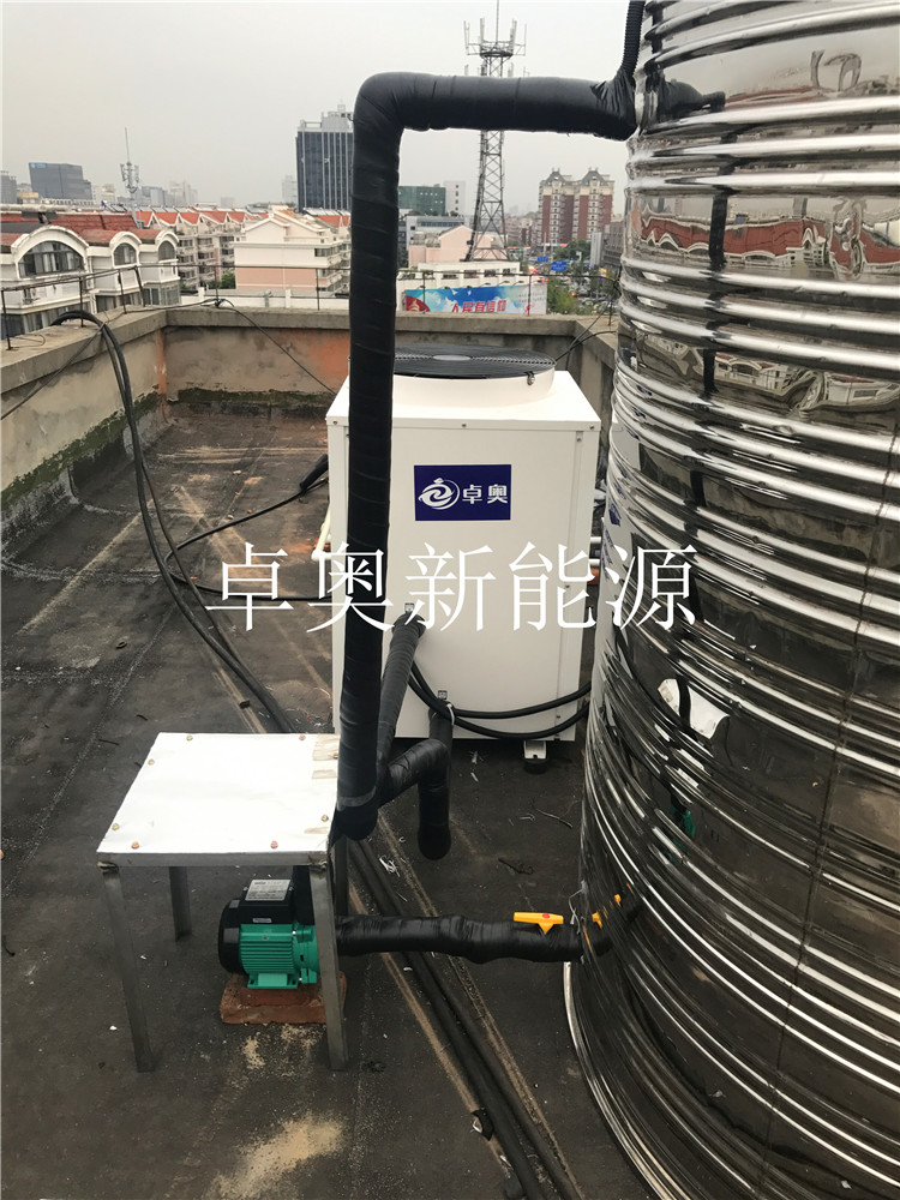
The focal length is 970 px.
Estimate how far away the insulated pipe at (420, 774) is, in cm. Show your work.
Endpoints: (381, 779), (449, 779)
Actual span ≈ 14.2 cm
Span in the image = 449 − 381 = 68 px
Distance from the camera = focal length × actual span ÷ span in the image = 970 × 14.2 ÷ 68 = 202.6 cm
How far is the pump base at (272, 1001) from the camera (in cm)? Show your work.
Endpoints: (220, 1001), (323, 1002)
Actual span ≈ 21.2 cm
Span in the image = √((323 − 220)² + (1002 − 1001)²) = 103 px
Distance from the camera = focal length × actual span ÷ span in the image = 970 × 21.2 ÷ 103 = 199.7 cm
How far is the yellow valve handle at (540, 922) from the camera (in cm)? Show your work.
Endpoints: (512, 916), (563, 923)
Actual span ≈ 10.5 cm
Span in the image = √((563 − 512)² + (923 − 916)²) = 51 px
Distance from the camera = focal length × actual span ÷ span in the image = 970 × 10.5 ÷ 51 = 199.7 cm
